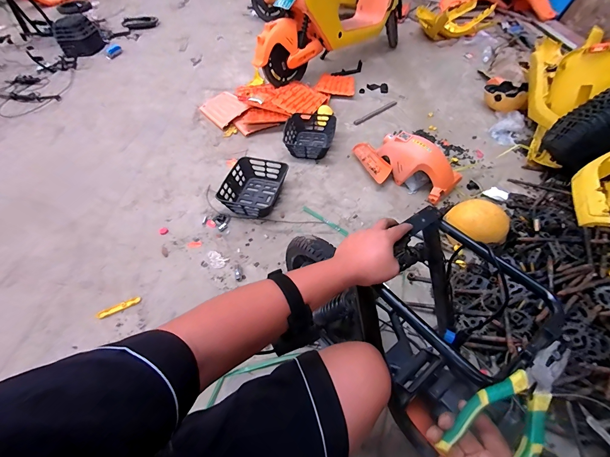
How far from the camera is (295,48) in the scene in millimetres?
2061

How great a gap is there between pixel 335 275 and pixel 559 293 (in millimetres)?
1055

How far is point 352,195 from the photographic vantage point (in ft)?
4.95

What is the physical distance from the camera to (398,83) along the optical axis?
2409 mm

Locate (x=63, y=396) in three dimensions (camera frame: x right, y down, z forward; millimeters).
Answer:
(-172, 120, 205)

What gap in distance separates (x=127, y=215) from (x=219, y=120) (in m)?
0.87

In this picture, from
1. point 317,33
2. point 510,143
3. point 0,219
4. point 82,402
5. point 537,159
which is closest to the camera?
point 82,402

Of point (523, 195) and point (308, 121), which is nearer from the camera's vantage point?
point (523, 195)

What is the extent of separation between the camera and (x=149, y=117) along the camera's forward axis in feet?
6.39

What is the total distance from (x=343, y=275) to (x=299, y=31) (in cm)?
217.1

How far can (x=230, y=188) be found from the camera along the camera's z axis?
1456 millimetres

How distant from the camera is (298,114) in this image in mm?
1871

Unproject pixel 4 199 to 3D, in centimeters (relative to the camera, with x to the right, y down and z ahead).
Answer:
(-154.0, -14.8, 147.6)

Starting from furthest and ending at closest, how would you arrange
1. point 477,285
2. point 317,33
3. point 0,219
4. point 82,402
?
point 317,33 > point 0,219 > point 477,285 > point 82,402

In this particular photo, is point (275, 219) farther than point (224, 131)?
No

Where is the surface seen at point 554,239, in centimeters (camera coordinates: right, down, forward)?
(100.9, 4.6, 116.3)

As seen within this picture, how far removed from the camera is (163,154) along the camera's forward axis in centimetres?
171.5

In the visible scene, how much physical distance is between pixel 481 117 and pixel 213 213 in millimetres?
1934

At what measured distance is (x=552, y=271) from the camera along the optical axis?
1.05 m

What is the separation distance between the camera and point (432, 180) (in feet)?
4.76

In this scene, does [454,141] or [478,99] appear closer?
[454,141]

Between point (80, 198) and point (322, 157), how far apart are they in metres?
1.32

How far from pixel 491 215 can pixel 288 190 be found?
949mm
